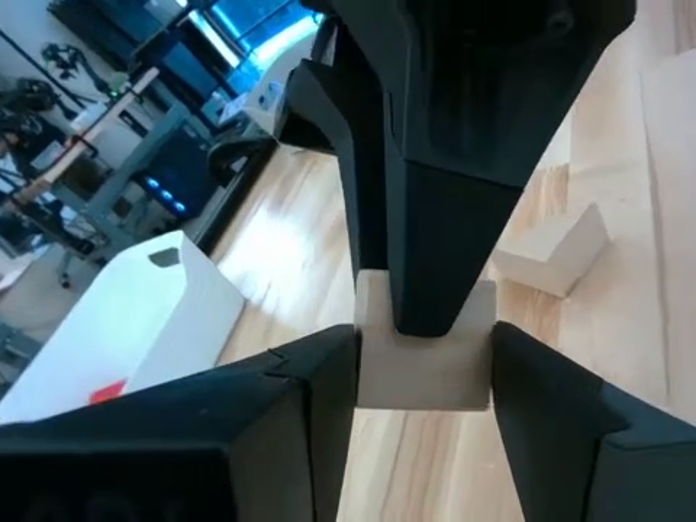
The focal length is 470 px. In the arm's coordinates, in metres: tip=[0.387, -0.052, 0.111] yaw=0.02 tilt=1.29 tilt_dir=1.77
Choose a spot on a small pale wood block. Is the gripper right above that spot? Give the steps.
Small pale wood block: pixel (422, 369)
Going straight down, the gripper lands at: (419, 348)
Offset right in the picture ≈ 0.001 m
Offset up in the picture ≈ -0.007 m
Picture right, in the arm's axes = (cos(yaw), sin(yaw)) = (cos(0.02), sin(0.02)) = (1.000, 0.020)
Picture up, in the arm's axes = (-sin(yaw), cos(yaw)) = (-0.020, 1.000)
Move = offset right × picture right + offset up × picture up = 0.001 × (1.000, 0.020) + (-0.007) × (-0.020, 1.000) = (0.001, -0.007) m
Goal = tip + move = (0.387, -0.052) + (0.001, -0.007) = (0.388, -0.059) m
Distance to move = √(0.001² + (-0.007)²) = 0.007 m
Lined up (within 0.02 m)? 0.007 < 0.02, so yes
